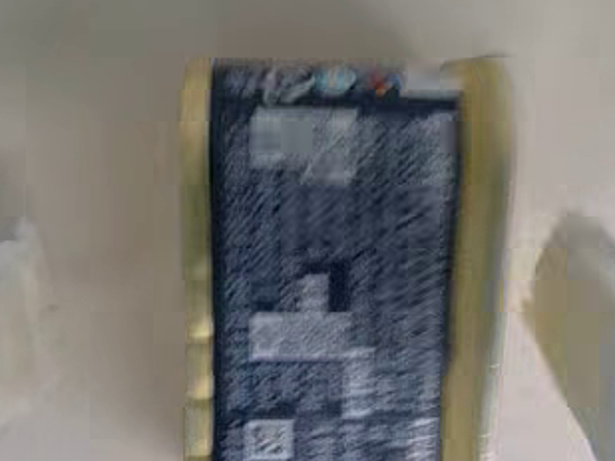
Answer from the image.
[request] When you look at this photo, can you tell me which of the two, the spot at column 321, row 118 or the spot at column 120, row 94, is positioned farther away from the camera that took it?
[reply] spot at column 120, row 94
[request] How far does the spot at column 120, row 94 sit from the spot at column 367, row 251 (inches)? Digits only.
[reply] 2.6
[request] Determine whether the spot at column 315, row 48 or the spot at column 492, row 118 is closer to the camera.
[reply] spot at column 492, row 118
[request] What is the depth value of the spot at column 367, row 251 (inches)? Digits only.
[reply] 4.5
[request] Which of the spot at column 397, row 213 or the spot at column 166, row 96 is the shorter distance from the camera?
[reply] spot at column 397, row 213
